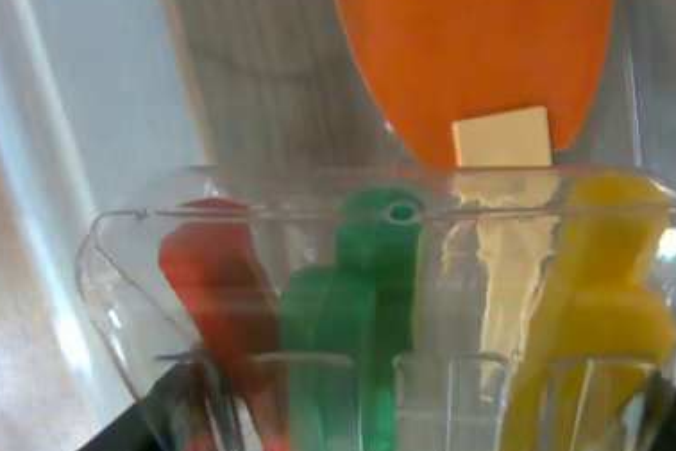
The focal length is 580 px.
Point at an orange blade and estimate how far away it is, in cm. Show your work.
Location: (478, 33)
Endpoints: (363, 76), (608, 41)
Size in pixels = √((608 − 363)² + (76 − 41)²) = 247 px
True size ≈ 9.1 cm
Distance = focal length × true size ÷ size in pixels = 580 × 9.1 ÷ 247 = 21.4 cm
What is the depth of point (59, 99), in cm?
19.9
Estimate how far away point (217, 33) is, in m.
0.202
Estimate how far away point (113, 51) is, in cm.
19.8
